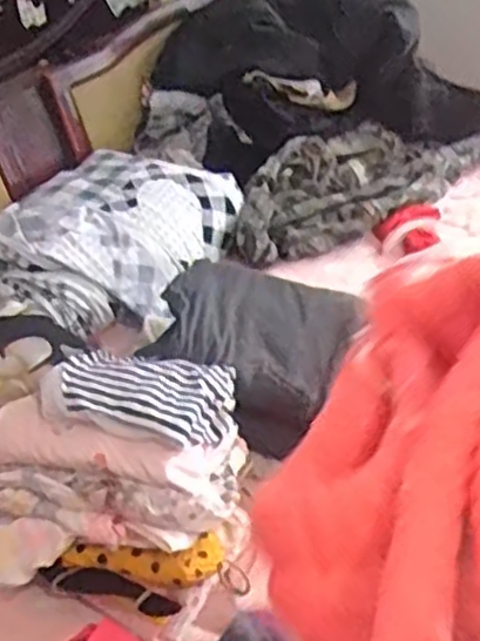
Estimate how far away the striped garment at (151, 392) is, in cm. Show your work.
Edges: (40, 387), (234, 417)
Actual size ~ 23.7 cm
Size in pixels = sqrt((234 - 40)**2 + (417 - 387)**2) = 196 px
Focal length ~ 800 px
Distance from the camera = focal length * actual size / size in pixels = 800 * 23.7 / 196 = 96.7 cm
